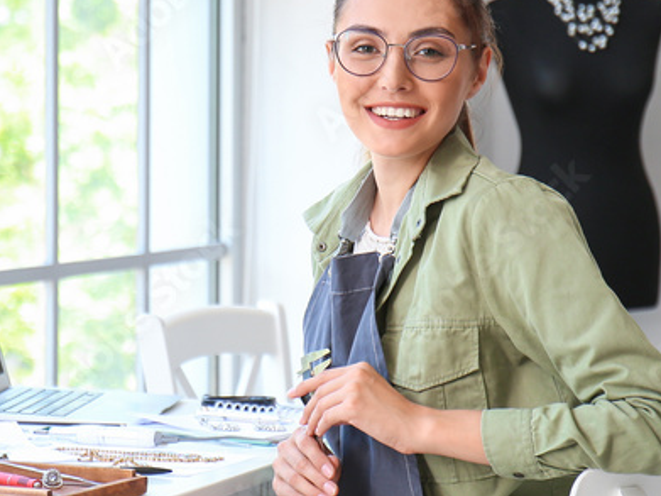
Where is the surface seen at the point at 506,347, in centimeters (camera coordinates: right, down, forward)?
(18, 10, 171)

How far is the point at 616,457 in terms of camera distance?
1559 mm

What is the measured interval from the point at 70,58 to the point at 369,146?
1425 mm

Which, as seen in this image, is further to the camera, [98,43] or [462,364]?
[98,43]

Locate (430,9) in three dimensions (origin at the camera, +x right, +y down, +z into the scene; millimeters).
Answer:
(105, -250, 1817)

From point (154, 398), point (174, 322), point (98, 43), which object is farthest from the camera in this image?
point (98, 43)

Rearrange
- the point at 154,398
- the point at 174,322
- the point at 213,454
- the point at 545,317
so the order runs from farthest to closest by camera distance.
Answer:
the point at 174,322 → the point at 154,398 → the point at 213,454 → the point at 545,317

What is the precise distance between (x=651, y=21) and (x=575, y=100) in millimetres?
273

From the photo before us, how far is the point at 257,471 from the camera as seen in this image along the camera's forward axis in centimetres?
184

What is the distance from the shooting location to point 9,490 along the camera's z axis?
5.03 ft

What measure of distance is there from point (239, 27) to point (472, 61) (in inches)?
76.5

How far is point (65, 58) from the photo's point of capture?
3.14 m

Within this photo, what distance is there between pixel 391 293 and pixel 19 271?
135cm

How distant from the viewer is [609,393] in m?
1.56

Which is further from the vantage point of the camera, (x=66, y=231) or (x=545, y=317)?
(x=66, y=231)

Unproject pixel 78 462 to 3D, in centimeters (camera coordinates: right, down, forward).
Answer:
(-26, 22, 177)

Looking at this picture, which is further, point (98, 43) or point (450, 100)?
point (98, 43)

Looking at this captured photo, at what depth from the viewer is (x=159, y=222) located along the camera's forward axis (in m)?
3.50

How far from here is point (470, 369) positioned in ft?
5.57

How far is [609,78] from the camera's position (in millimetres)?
3784

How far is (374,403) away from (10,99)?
1.52 m

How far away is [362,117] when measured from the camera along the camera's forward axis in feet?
6.01

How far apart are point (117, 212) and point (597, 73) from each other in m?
1.14
